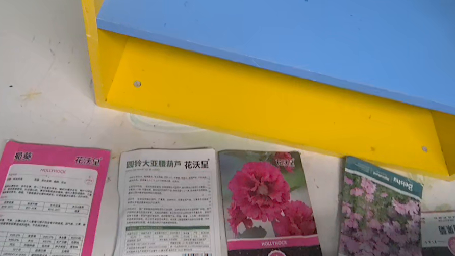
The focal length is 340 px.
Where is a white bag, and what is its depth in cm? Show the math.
Location: (162, 234)
Endpoints: (116, 239), (224, 238)
Apparent span = sqrt((224 - 116)^2 + (239 - 238)^2) = 108 px
Physical span ≈ 11.4 cm
Depth = focal length * physical span / apparent span = 340 * 11.4 / 108 = 35.9 cm
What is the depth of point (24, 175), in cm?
37.0
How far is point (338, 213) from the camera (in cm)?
43.1
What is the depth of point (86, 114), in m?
0.43
